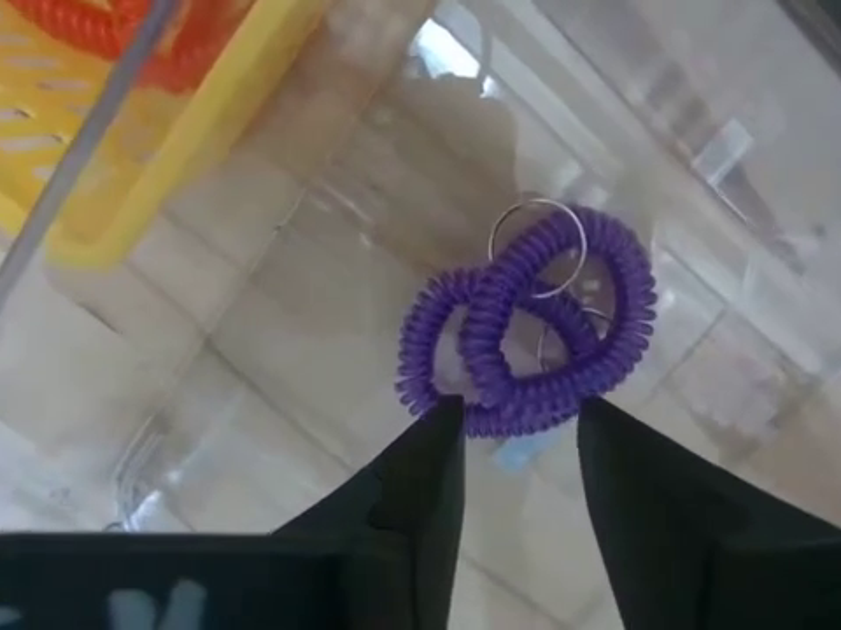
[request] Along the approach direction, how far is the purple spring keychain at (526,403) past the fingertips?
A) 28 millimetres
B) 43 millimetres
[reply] A
